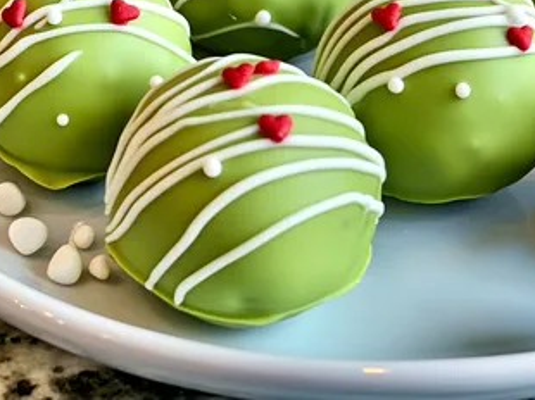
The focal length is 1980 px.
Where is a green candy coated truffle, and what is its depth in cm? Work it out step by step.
Position in the image: (244, 193)
Edge pixels: (109, 190), (378, 197)
Apparent span = √((378 − 109)² + (197 − 190)²) = 269 px
Real span ≈ 3.8 cm
Depth = focal length × real span ÷ apparent span = 1980 × 3.8 ÷ 269 = 28.0 cm
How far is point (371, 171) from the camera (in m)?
0.288
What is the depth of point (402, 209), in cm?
30.8
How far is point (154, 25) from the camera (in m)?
0.312
